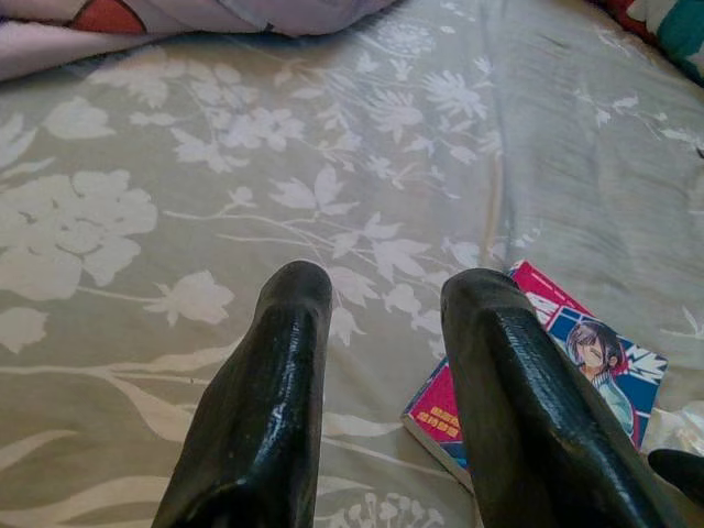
In camera coordinates, the book located at (600, 369) has a depth of 362 mm.
Of the two, point (410, 230) and point (336, 44), the farther is point (336, 44).
The estimated depth of point (634, 239) from the camera is 500 mm.
The z-distance from the camera to point (285, 197) is 388 mm.
